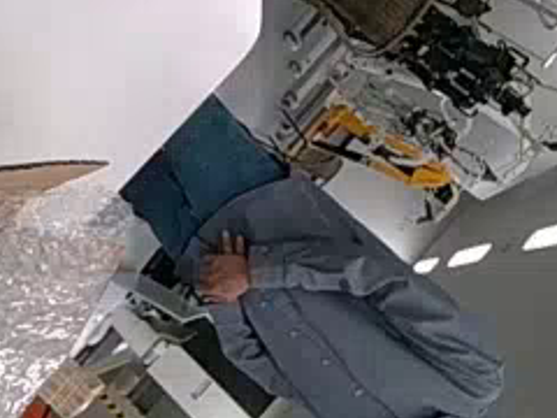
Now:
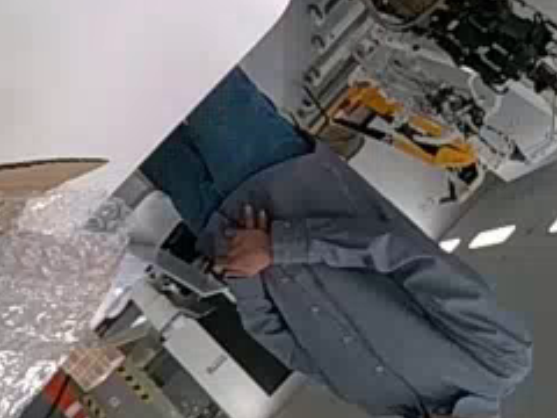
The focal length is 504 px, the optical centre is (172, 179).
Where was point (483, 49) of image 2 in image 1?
[452, 74]
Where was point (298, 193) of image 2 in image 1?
[274, 219]
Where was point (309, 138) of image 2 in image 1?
[285, 163]
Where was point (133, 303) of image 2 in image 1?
[114, 329]
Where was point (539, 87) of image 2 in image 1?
[506, 110]
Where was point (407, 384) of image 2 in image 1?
[385, 407]
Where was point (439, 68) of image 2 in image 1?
[412, 91]
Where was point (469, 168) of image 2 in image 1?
[445, 188]
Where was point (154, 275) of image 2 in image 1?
[134, 301]
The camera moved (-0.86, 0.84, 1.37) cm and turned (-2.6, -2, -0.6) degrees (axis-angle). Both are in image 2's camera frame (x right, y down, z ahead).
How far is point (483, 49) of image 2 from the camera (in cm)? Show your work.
In image 1: (452, 74)
Lens distortion: small
Corrected for the turn = (452, 74) rotated by (2.6, 2, 0.6) degrees = (480, 51)
Disparity in x = 480 - 483 = -3 px, too small to triangulate
Depth ≈ 270.2 cm
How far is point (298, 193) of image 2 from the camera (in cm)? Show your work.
In image 1: (274, 219)
Lens distortion: small
Corrected for the turn = (274, 219) rotated by (2.6, 2, 0.6) degrees = (292, 197)
Disparity in x = 292 - 298 = -6 px, too small to triangulate
Depth ≈ 102.1 cm
